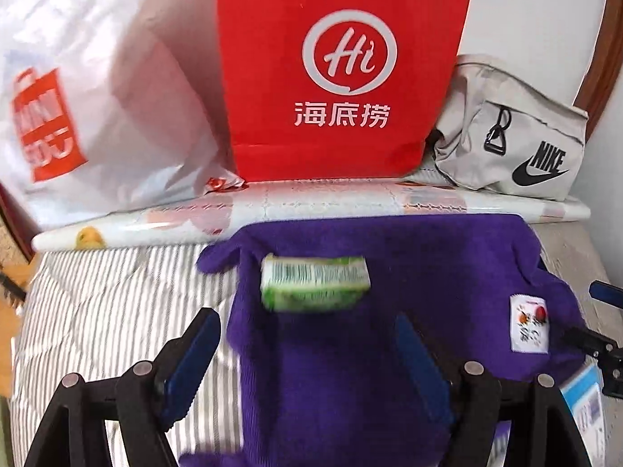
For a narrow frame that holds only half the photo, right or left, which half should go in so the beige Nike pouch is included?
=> right
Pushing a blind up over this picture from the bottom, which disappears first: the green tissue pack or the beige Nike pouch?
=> the green tissue pack
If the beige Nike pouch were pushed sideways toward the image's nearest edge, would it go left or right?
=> right
